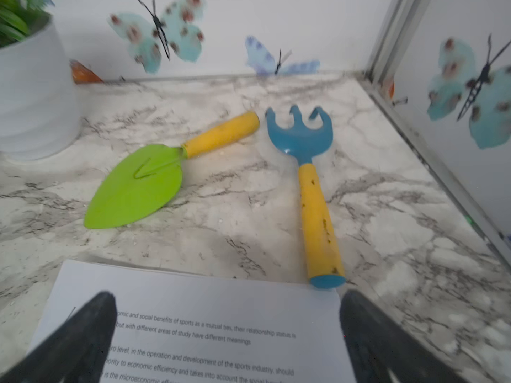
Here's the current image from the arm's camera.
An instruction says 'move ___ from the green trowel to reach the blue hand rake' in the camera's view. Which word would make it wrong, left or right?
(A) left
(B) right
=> A
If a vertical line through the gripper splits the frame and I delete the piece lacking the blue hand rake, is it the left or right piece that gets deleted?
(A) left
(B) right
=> A
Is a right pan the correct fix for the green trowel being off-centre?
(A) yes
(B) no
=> B
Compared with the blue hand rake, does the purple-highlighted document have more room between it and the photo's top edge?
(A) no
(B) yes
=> B
